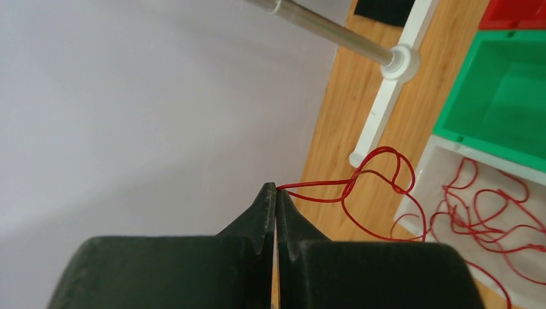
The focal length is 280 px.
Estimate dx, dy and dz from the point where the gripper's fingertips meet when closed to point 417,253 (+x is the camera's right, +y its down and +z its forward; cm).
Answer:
(1.8, -0.7, -11.6)

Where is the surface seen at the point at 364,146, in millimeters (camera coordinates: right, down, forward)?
(154, -19, 496)

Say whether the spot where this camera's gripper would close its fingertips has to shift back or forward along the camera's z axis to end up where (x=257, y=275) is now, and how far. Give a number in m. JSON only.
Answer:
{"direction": "back", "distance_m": 0.101}

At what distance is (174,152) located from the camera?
52.5cm

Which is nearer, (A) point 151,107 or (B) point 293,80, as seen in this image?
(A) point 151,107

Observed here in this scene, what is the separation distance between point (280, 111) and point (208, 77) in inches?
6.64

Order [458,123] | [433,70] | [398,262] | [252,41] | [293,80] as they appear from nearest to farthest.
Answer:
[398,262] → [458,123] → [433,70] → [252,41] → [293,80]

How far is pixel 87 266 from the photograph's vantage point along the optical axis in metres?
0.032

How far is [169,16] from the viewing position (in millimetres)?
451

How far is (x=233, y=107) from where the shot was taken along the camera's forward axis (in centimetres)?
55.1

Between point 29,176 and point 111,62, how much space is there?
0.221 m

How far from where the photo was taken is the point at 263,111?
58.3 cm

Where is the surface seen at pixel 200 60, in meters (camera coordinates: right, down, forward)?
(-0.138, -0.173, 0.495)

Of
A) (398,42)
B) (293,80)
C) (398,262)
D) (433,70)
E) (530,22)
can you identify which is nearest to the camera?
(398,262)

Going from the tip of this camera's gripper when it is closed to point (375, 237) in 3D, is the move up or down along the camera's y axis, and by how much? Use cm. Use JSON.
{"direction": "down", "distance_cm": 11.9}

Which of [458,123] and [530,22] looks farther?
[458,123]

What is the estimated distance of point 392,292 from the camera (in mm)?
31

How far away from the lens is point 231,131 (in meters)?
0.564

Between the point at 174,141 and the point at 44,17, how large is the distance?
0.252 meters

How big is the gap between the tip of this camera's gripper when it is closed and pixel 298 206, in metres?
0.539

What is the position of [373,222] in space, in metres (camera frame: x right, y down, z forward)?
(0.168, 0.114, 0.486)

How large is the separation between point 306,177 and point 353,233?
0.611ft

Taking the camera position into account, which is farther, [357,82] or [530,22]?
[357,82]

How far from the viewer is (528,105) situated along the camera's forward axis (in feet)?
1.037

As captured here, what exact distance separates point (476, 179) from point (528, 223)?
0.068 meters

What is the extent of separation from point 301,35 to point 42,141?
1.618 feet

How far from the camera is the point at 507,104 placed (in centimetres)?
33.4
